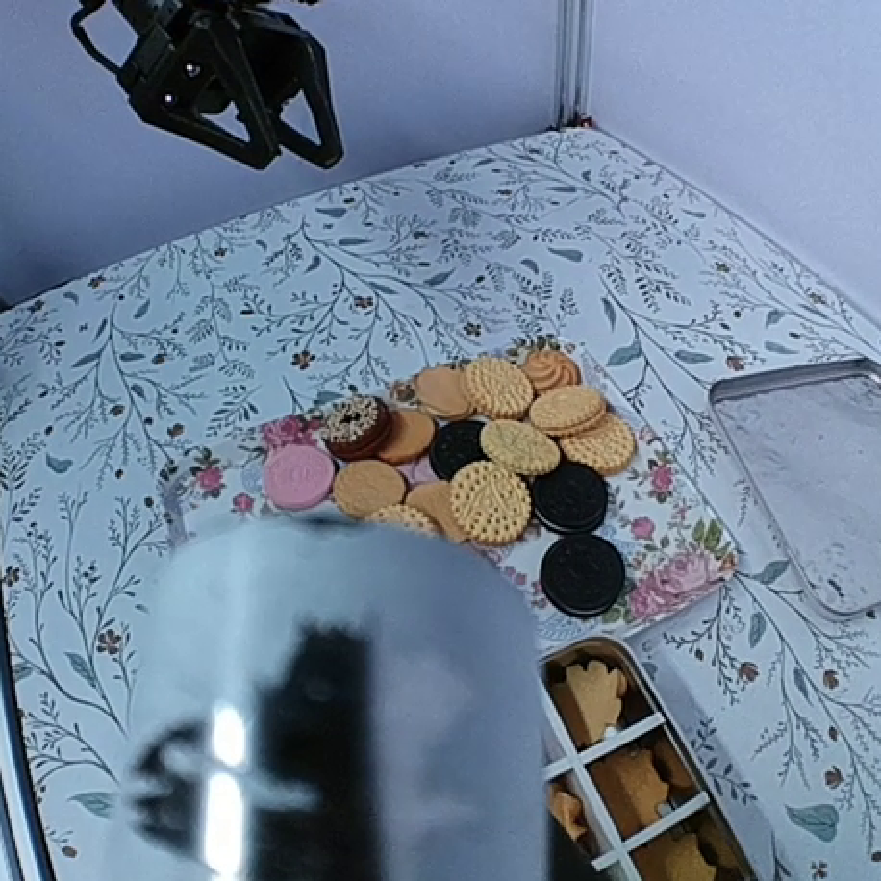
Q1. Toward the pink cookie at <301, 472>: must the flowered tray at <676, 549> shift left or right in the frame?
A1. left

Q2. Would the fingertips move past the pink cookie with the gripper advancing 400mm? Answer yes or no.
A2. Yes.

